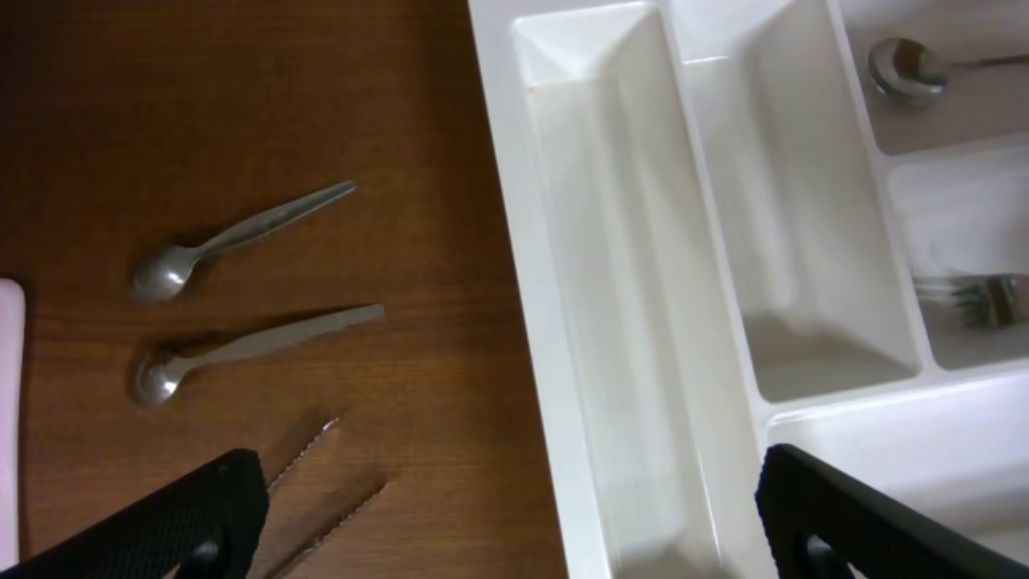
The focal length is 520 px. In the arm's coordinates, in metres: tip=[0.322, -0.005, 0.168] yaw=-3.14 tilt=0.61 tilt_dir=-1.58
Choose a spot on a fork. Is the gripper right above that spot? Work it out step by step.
Fork: at (984, 296)
Spot straight below the gripper: (511, 408)
Offset right in the image ≈ 0.256 m
Offset up in the image ≈ 0.062 m
Image right, in the arm's axes = (cos(yaw), sin(yaw)) = (cos(-3.14), sin(-3.14)) = (-1.000, -0.002)
Image up, in the arm's axes = (-sin(yaw), cos(yaw)) = (0.002, -1.000)
Move = offset right × image right + offset up × image up = 0.256 × (-1.000, -0.002) + 0.062 × (0.002, -1.000) = (-0.256, -0.063) m
New position = tip + move = (0.322, -0.005) + (-0.256, -0.063) = (0.066, -0.068) m
Distance to move = √((-0.256)² + (-0.063)²) = 0.264 m
Lined up (within 0.02 m)? 0.264 ≥ 0.02, so no
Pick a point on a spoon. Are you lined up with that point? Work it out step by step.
Spoon: at (163, 272)
Spot straight below the gripper: (511, 408)
Offset right in the image ≈ -0.181 m
Offset up in the image ≈ 0.067 m
Image right, in the arm's axes = (cos(yaw), sin(yaw)) = (cos(-3.14), sin(-3.14)) = (-1.000, -0.002)
Image up, in the arm's axes = (-sin(yaw), cos(yaw)) = (0.002, -1.000)
Move = offset right × image right + offset up × image up = -0.181 × (-1.000, -0.002) + 0.067 × (0.002, -1.000) = (0.181, -0.067) m
New position = tip + move = (0.322, -0.005) + (0.181, -0.067) = (0.503, -0.072) m
Distance to move = √(0.181² + (-0.067)²) = 0.193 m
Lined up (within 0.02 m)? 0.193 ≥ 0.02, so no
